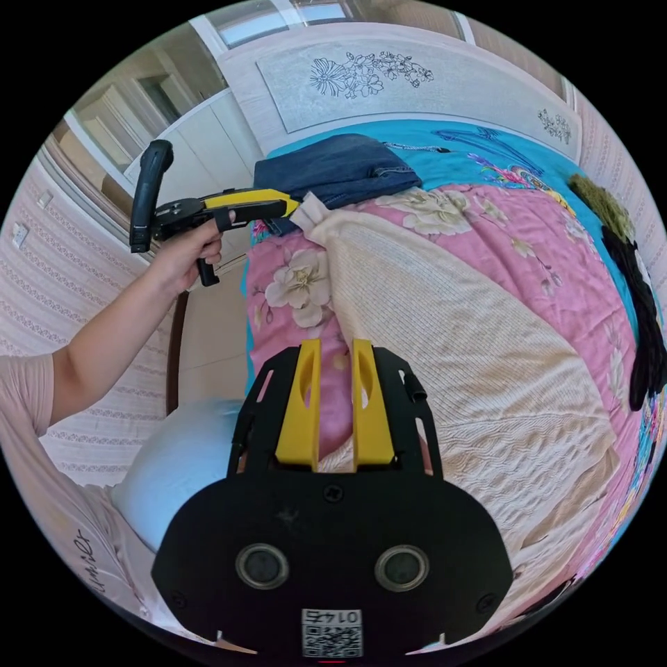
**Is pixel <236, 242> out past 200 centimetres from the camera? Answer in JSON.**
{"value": false}

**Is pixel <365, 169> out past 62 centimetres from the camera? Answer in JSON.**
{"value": false}

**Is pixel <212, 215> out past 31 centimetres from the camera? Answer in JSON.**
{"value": false}

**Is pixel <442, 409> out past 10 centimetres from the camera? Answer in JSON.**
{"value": true}

